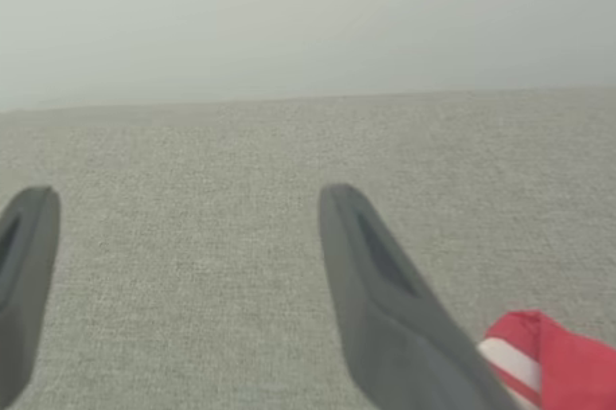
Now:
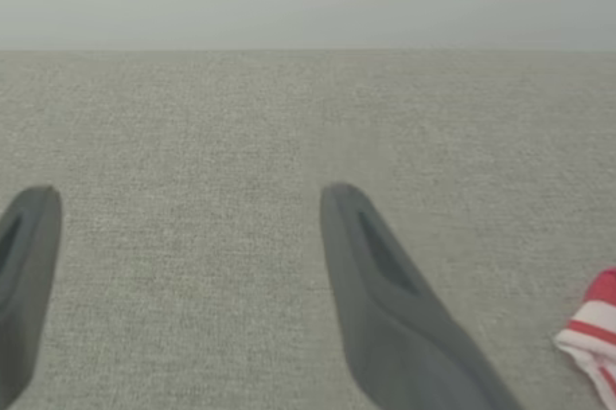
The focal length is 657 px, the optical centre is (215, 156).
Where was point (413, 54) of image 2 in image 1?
[481, 96]
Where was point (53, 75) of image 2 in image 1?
[142, 129]
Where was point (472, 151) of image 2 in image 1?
[548, 188]
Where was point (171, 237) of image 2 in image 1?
[271, 276]
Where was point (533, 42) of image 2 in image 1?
[597, 75]
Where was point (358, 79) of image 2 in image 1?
[430, 123]
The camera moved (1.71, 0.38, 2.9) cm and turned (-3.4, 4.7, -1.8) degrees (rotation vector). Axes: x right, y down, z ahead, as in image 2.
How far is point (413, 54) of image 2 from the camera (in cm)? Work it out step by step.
In image 1: (481, 96)
Lens distortion: small
Without the rotation = (481, 96) rotated by (3.4, -4.7, 1.8) degrees = (424, 66)
Disparity in y = 66 - 54 = 12 px
Pixels from centre = 66 - 156 = -90 px
Depth = (focal length · move down - pixels from centre · move ahead) / disparity = (657 · 0.38 - (-90) · 2.9) / 12 = (249.66 - (-261)) / 12 = 510.66 / 12 = 42.6 cm
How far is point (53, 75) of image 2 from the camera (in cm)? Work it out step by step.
In image 1: (142, 129)
Lens distortion: small
Without the rotation = (142, 129) rotated by (3.4, -4.7, 1.8) degrees = (88, 86)
Disparity in x = 88 - 53 = 35 px
Pixels from centre = 88 - 215 = -127 px
Depth = (focal length · move right - pixels from centre · move ahead) / disparity = (657 · 1.71 - (-127) · 2.9) / 35 = (1123.47 - (-368.3)) / 35 = 1491.77 / 35 = 42.6 cm
